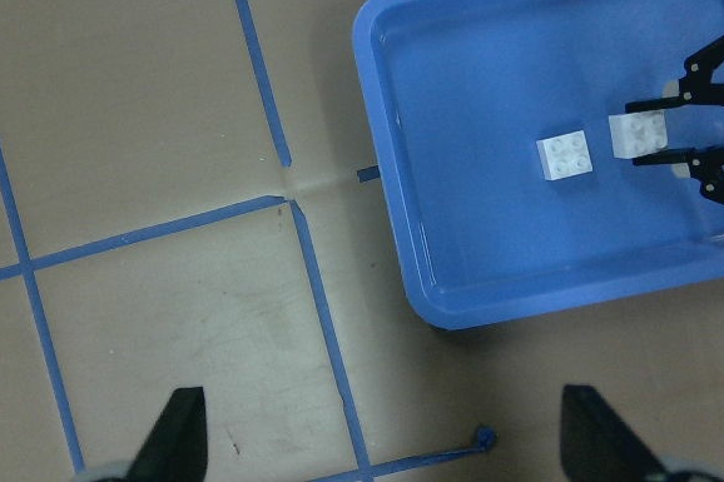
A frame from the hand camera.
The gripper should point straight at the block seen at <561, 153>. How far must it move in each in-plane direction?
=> right by 162 mm, up by 50 mm
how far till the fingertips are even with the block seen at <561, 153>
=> 305 mm
